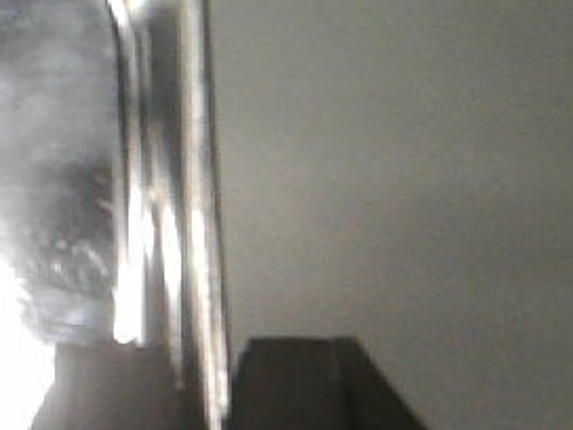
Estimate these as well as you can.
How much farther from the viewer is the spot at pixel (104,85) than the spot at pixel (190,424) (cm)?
Approx. 5.4 cm

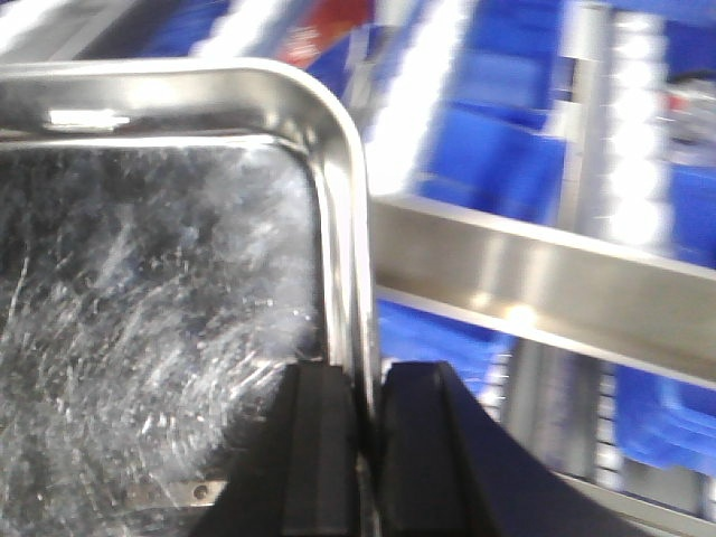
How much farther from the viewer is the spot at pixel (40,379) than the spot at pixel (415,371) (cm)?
Approx. 3.5 cm

